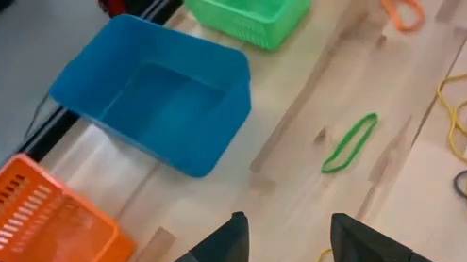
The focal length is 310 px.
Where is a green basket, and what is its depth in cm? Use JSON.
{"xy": [258, 22], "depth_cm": 32.2}
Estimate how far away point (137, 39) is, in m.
0.36
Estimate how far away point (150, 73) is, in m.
0.39
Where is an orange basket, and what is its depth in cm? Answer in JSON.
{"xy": [41, 241], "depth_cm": 31.8}
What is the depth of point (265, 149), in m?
0.32
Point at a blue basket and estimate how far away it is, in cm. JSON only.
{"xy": [154, 81], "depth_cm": 38.0}
